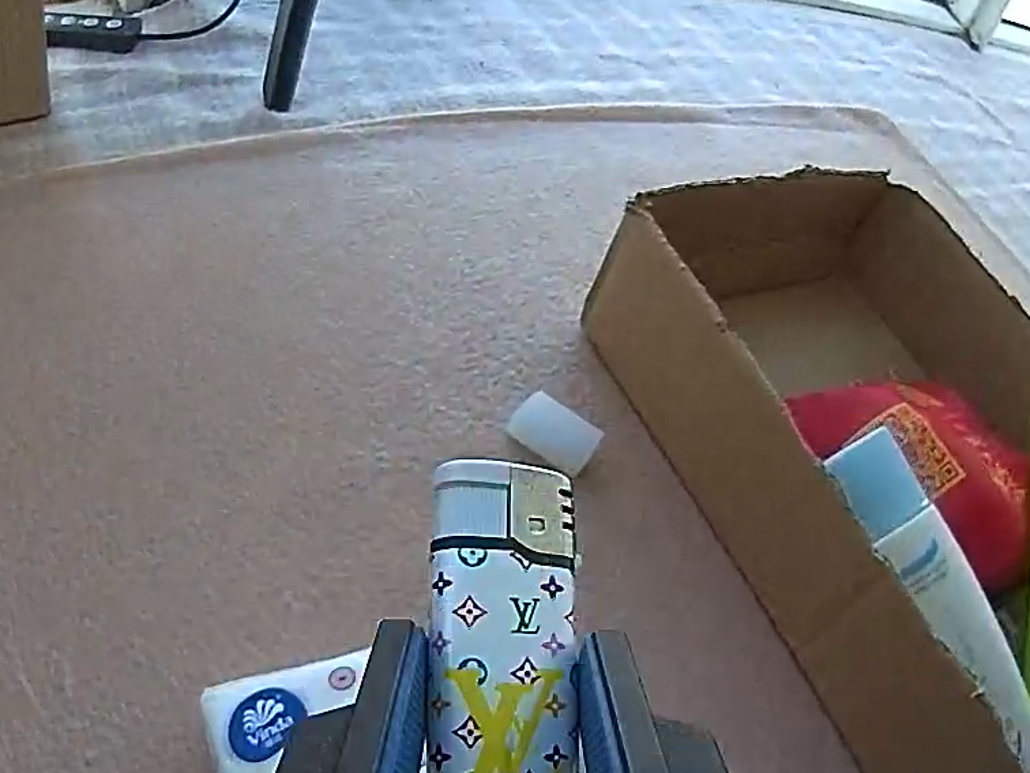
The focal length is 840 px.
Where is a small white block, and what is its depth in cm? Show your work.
Position in the image: (538, 424)
Opposite edges: (518, 409), (590, 457)
Size in pixels = √((590 − 518)² + (457 − 409)²) = 87 px
Actual size ≈ 3.0 cm
Depth = focal length × actual size ÷ size in pixels = 840 × 3.0 ÷ 87 = 29.0 cm
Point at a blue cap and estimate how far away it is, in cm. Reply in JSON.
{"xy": [879, 486], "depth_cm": 23.8}
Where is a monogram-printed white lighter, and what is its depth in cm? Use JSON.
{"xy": [500, 554], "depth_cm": 12.9}
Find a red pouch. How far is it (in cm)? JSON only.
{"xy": [977, 479], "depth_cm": 26.4}
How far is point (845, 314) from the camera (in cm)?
37.6
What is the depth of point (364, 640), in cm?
23.5
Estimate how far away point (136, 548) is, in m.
0.232
